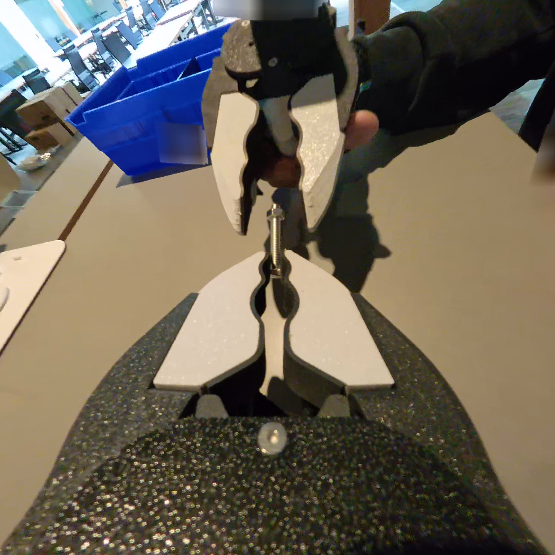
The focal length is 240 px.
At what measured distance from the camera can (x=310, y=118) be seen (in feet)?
0.45

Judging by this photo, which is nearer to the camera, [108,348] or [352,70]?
[352,70]

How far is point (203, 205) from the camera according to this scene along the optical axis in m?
0.32

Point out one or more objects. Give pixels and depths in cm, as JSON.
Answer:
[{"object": "nut", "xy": [273, 218], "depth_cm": 14.3}, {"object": "white board", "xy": [22, 267], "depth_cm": 34.4}, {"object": "beige table", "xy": [454, 267], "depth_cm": 18.9}]

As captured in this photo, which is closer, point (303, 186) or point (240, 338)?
point (240, 338)

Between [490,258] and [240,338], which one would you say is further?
[490,258]

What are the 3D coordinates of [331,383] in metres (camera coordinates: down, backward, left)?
(0.029, -0.065, -0.014)

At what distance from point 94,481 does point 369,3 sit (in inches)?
72.45

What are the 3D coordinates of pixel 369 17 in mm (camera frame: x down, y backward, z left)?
(-1313, -1206, -461)

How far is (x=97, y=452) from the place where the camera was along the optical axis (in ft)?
0.17

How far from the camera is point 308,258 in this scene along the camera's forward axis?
22.9cm

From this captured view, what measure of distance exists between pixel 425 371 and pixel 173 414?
0.223ft

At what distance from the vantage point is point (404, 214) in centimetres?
22.7

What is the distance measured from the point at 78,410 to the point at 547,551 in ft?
1.00

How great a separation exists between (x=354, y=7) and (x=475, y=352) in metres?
1.74

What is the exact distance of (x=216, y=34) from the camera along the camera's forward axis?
0.40 m

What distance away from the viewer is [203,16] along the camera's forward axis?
4199 mm

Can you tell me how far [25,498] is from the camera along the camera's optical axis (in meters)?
0.18
